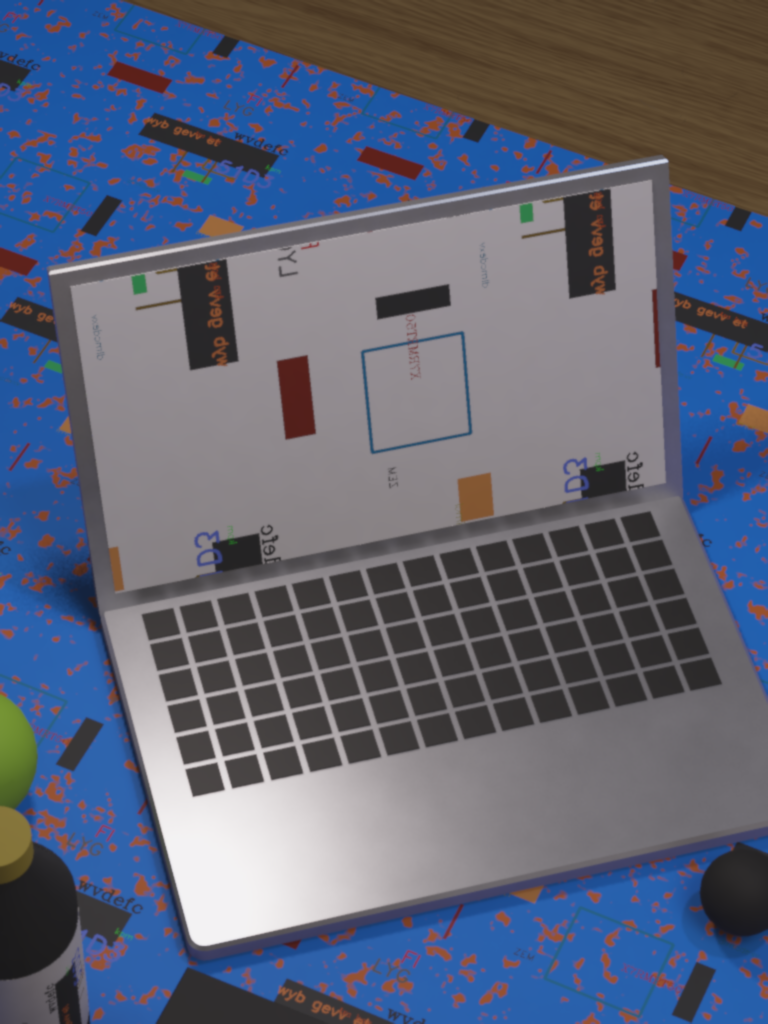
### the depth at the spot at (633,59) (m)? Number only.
2.79

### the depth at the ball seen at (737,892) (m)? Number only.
1.44

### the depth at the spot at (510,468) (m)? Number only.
1.59

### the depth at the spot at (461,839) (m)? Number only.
1.49

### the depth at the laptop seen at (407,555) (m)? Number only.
1.59

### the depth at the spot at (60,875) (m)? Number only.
1.35

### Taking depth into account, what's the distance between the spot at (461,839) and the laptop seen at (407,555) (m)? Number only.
0.17

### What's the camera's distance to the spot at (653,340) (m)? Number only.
1.57

